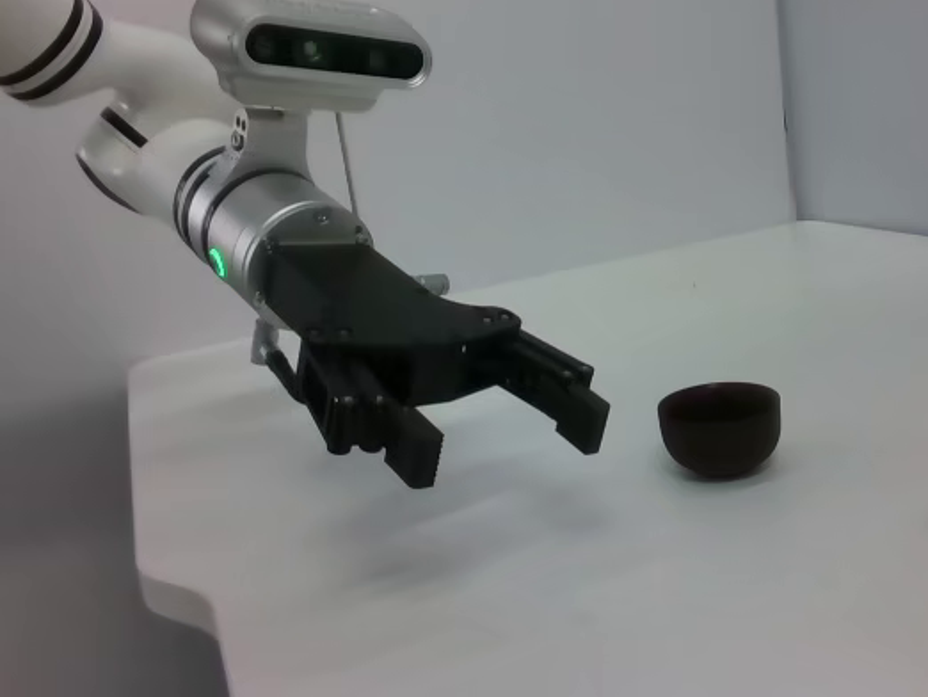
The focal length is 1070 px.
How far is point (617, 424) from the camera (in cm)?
53.2
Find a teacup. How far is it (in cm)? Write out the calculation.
Position in the image: (720, 427)
Endpoints: (660, 432), (779, 432)
Size in pixels = 779 − 660 = 119 px
Physical size ≈ 4.9 cm
Distance from the camera = focal length × physical size ÷ size in pixels = 1070 × 4.9 ÷ 119 = 44.1 cm
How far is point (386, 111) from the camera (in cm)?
83.6
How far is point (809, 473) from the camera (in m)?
0.45
